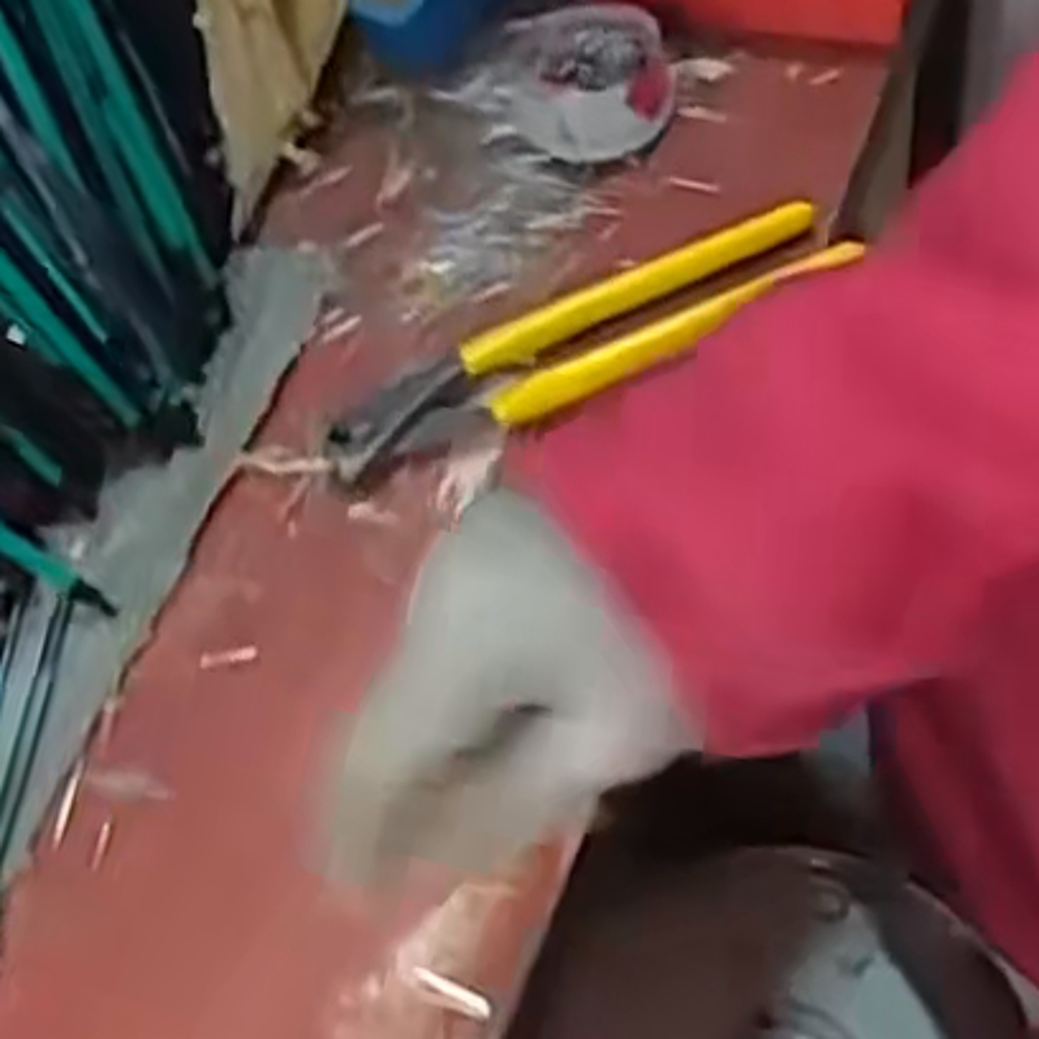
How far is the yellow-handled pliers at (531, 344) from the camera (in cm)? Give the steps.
Opposite edges: (322, 458), (818, 222)
Actual size parallel to the image plane ≈ 18.9 cm
Size in the image = sqrt((818 - 322)^2 + (458 - 222)^2) = 549 px
Focal length ≈ 1530 px
Depth = focal length * actual size / size in the image = 1530 * 18.9 / 549 = 52.7 cm
